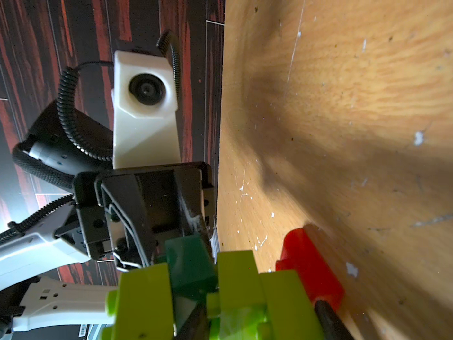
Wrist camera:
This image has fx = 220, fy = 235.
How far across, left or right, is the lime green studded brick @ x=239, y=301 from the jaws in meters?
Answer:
0.008m left.
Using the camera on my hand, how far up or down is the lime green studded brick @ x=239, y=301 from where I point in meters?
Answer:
0.012m up.
